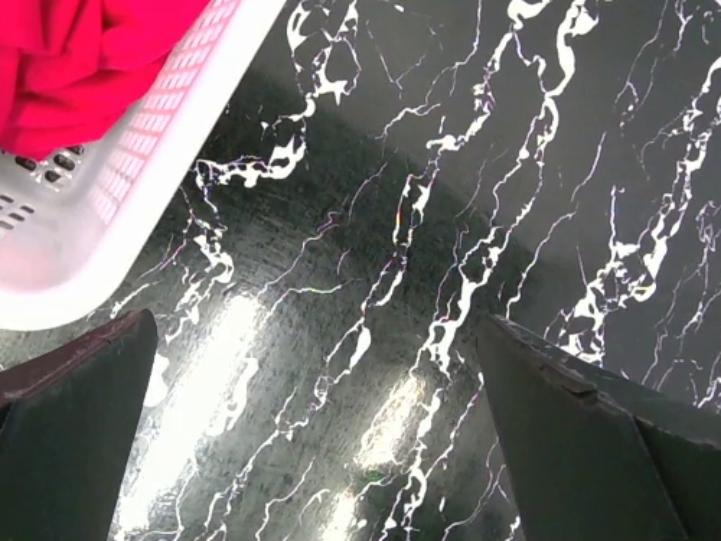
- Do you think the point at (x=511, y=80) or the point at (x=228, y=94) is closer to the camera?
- Closer: the point at (x=228, y=94)
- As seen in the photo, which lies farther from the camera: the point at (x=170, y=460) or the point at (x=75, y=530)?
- Farther: the point at (x=170, y=460)
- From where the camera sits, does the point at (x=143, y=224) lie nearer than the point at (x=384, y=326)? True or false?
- True
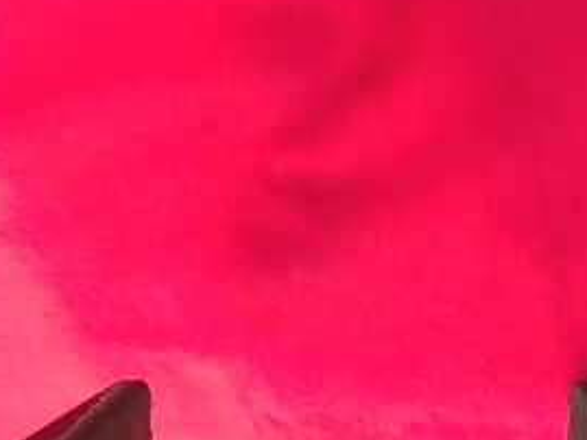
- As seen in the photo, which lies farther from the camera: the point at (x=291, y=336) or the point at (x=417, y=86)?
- Farther: the point at (x=291, y=336)
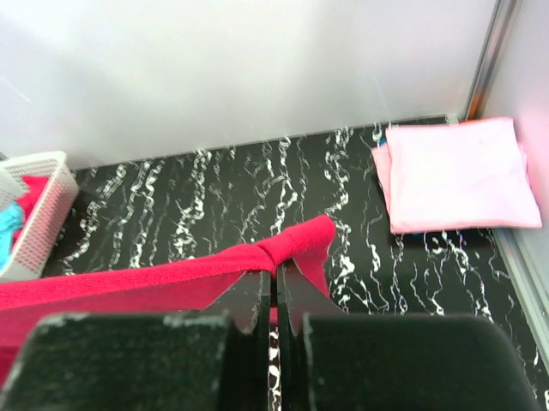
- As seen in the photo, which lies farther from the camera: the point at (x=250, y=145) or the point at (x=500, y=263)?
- Farther: the point at (x=250, y=145)
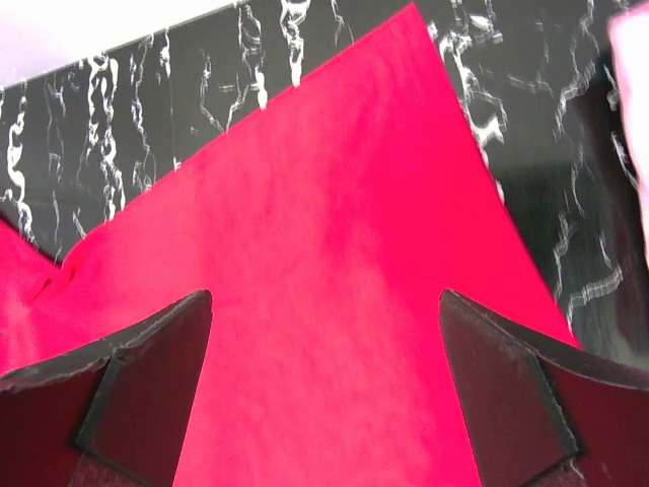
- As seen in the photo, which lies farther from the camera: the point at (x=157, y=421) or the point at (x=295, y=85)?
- Farther: the point at (x=295, y=85)
